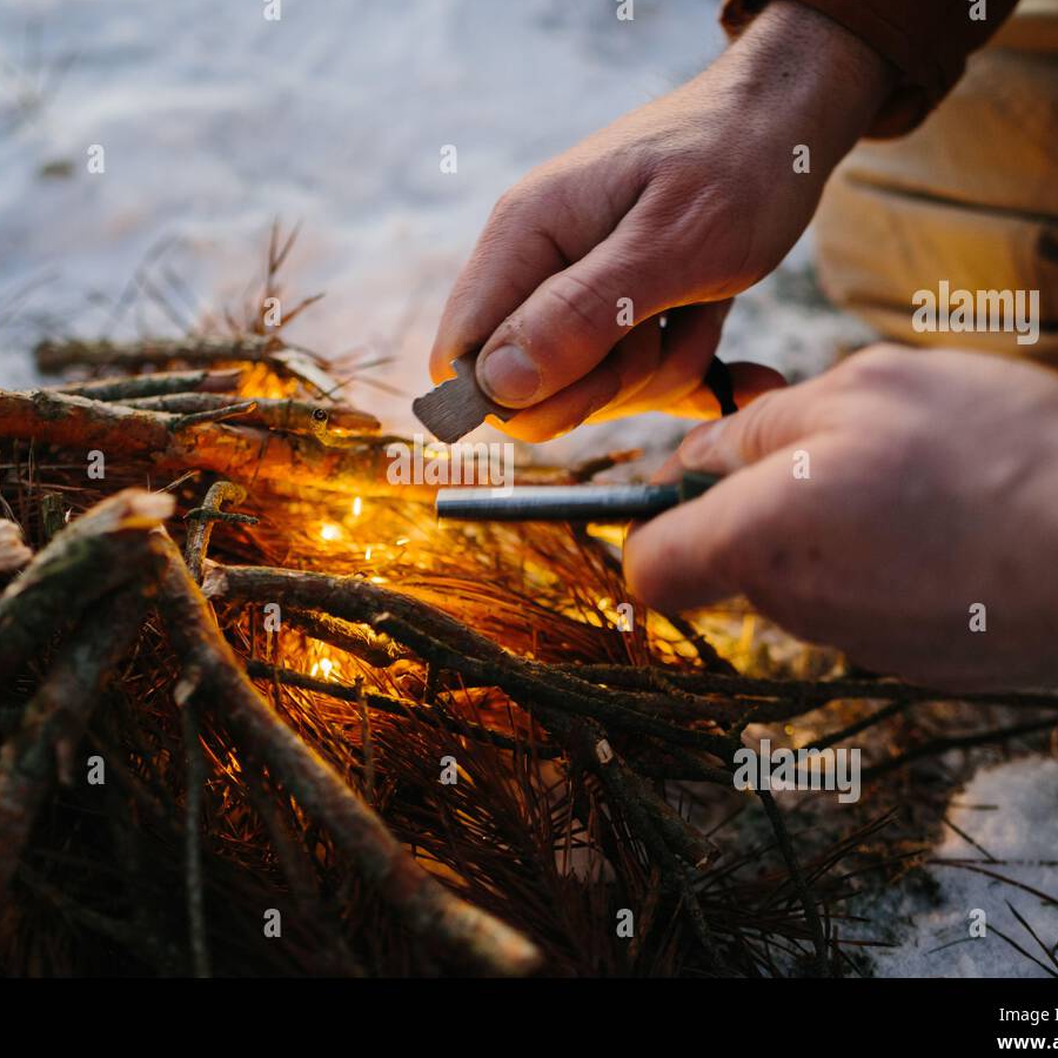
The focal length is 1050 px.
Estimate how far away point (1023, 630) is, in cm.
25.2
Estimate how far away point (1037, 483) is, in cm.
24.6
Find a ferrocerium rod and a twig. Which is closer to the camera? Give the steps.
Ferrocerium rod: pixel (570, 501), depth ~ 31.4 cm
Twig: pixel (328, 789), depth ~ 25.4 cm
Compare the depths: 25.4 < 31.4
Closer: twig
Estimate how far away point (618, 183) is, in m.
0.36
